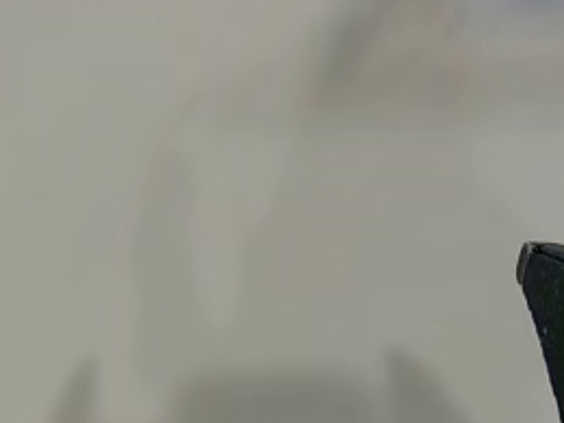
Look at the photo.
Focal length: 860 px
Input: What's the z-distance of the spot at pixel (237, 250) from the camera in metres? Round it. Tell me briefly.
Output: About 0.27 m.
Input: In this picture, how far from the camera is the spot at pixel (376, 77) in metres? Round it. Tell me briefly.
Output: 0.29 m, roughly.
Input: distance between the spot at pixel (343, 42) and the spot at pixel (237, 250) in metres? Round it. Tell me briefly.
Output: approx 0.09 m
Input: Compute the norm of the vector from the spot at pixel (376, 77) to the spot at pixel (437, 16). In metres, please. Round it. Tell me briefly.
Output: About 0.03 m.
Input: How far does the camera sit from the spot at pixel (343, 42) in metres? Round it. Tell me briefly.
Output: Approximately 0.30 m.
